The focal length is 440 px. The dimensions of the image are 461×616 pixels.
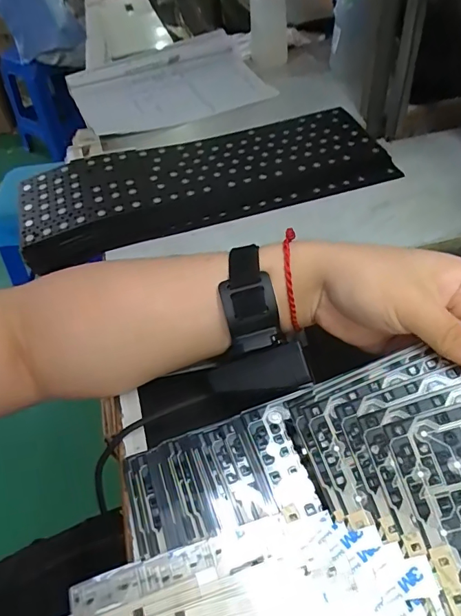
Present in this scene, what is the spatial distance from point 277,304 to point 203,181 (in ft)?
0.863

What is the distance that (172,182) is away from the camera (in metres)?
0.503

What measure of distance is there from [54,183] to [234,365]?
1.103ft

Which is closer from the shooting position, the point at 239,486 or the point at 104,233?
the point at 239,486

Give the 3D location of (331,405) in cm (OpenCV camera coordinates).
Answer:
(6.2, 5.9, 26.6)

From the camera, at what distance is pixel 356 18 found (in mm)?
693

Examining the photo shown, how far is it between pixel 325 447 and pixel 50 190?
0.419 m

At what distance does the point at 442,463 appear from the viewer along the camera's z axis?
0.763ft

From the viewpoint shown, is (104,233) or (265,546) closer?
(265,546)

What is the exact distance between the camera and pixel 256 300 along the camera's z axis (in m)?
0.292

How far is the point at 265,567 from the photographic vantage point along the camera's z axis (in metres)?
0.227

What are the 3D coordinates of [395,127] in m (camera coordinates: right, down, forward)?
(0.213, -0.233, 0.565)

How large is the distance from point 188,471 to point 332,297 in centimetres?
14.5

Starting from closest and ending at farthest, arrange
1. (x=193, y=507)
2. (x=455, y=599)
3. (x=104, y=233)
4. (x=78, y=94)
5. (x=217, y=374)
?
(x=455, y=599) < (x=193, y=507) < (x=217, y=374) < (x=104, y=233) < (x=78, y=94)

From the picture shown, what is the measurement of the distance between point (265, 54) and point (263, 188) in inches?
18.18

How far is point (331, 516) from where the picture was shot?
9.46 inches

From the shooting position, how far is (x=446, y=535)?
0.220 meters

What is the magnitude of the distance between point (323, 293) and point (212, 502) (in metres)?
0.149

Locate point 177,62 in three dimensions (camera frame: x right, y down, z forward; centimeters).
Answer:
(-9.3, -43.5, 77.6)

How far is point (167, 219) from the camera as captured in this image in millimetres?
474

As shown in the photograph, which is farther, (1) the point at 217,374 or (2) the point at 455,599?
(1) the point at 217,374

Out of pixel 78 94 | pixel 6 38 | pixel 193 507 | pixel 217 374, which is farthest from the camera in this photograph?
pixel 6 38

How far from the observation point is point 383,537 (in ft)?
0.749
